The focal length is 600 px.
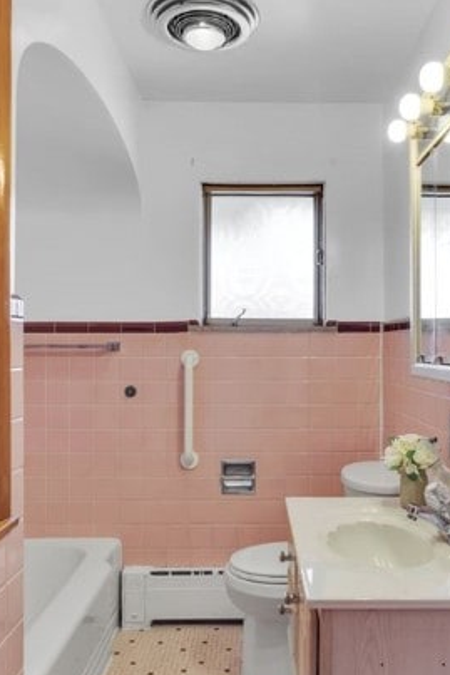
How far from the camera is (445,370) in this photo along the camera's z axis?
154cm

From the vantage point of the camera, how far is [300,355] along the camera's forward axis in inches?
110

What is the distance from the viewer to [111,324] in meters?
2.86

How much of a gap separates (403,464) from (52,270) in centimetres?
188

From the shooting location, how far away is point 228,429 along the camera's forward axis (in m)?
2.80

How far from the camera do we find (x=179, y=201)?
9.33 ft

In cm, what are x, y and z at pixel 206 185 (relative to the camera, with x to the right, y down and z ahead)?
(-8, -72, 287)

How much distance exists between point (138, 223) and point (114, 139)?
53cm

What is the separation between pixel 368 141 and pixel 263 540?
1919 mm

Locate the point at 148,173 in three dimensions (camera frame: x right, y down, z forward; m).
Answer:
(-0.35, -0.76, 2.84)

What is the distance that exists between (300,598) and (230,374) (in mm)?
1465

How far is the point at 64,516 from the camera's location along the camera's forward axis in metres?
2.82

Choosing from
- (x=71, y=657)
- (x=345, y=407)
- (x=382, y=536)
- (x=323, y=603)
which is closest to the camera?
(x=323, y=603)

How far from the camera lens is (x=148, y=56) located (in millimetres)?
2389

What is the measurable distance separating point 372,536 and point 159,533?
4.43 feet

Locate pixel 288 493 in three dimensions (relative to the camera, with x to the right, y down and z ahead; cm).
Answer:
(30, 72, 278)

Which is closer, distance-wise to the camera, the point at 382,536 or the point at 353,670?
the point at 353,670

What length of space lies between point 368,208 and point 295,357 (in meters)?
0.78

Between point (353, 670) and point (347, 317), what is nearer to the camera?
point (353, 670)

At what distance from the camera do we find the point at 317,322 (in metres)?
2.85

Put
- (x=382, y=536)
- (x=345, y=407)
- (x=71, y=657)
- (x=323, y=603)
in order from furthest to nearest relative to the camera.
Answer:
(x=345, y=407), (x=71, y=657), (x=382, y=536), (x=323, y=603)

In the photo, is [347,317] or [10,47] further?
[347,317]

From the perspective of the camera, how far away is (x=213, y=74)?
2531 millimetres
